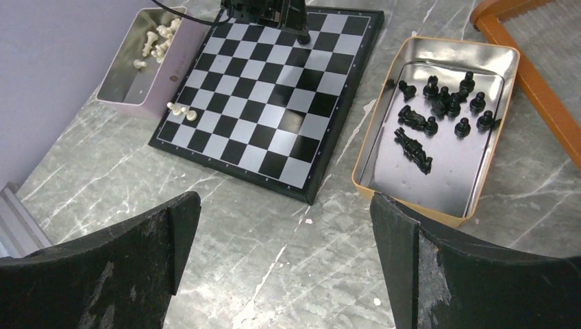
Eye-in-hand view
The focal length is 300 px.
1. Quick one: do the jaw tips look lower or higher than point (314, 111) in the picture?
lower
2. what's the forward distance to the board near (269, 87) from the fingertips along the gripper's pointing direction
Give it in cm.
27.2
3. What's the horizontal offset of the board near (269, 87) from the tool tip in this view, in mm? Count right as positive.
-33
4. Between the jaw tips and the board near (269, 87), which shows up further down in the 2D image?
the jaw tips
